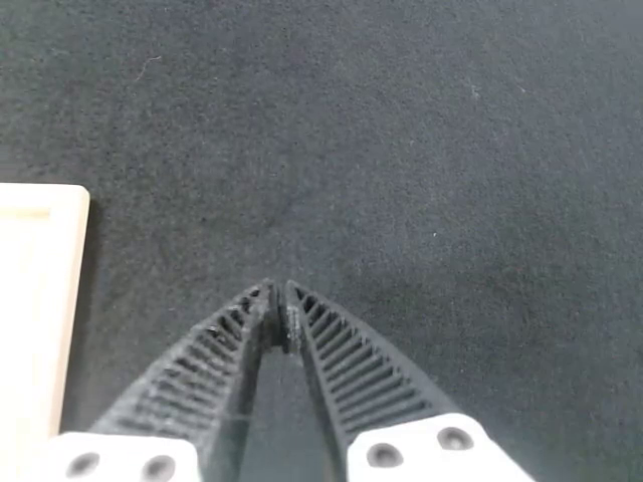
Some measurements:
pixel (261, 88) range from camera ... 21.6 cm
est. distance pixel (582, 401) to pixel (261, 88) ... 19.2 cm
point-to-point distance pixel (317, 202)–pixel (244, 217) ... 3.2 cm
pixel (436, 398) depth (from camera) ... 8.7 cm
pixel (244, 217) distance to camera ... 19.3 cm
